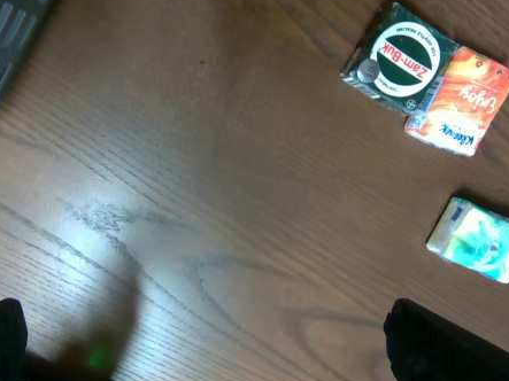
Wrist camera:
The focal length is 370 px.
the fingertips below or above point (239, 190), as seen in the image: Below.
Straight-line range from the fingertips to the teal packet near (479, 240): 13 in.
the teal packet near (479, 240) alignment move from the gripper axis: Right by 9 in; down by 4 in.
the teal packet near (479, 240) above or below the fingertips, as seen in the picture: Above.
